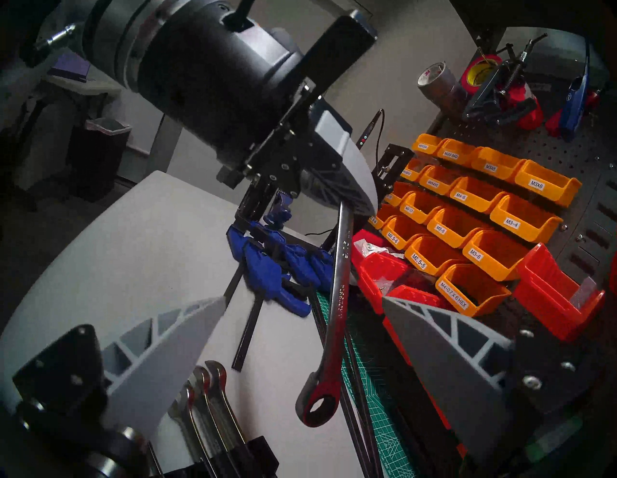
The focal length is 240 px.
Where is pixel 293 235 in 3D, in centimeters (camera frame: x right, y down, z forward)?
(-3.4, -0.4, 72.2)

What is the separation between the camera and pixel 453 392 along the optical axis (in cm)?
6.0

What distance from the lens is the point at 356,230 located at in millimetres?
586

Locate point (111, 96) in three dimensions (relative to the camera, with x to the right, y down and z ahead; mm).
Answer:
(-1587, -1155, 1582)

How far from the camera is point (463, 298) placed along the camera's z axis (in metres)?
0.359

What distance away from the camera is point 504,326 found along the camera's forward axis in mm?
346

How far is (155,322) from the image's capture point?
2.82 inches

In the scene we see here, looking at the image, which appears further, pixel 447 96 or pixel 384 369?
pixel 447 96

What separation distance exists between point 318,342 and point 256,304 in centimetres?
12.5

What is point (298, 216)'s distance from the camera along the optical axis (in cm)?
227.8

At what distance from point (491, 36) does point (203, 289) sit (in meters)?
1.036

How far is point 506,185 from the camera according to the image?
408 millimetres

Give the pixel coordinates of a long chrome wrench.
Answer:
[341, 294]

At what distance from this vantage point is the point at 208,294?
0.344 meters

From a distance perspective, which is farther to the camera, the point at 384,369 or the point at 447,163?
the point at 447,163

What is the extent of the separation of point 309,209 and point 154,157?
1461 mm

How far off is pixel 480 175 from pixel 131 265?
2.209 ft

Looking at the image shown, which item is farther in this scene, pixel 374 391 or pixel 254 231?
pixel 254 231
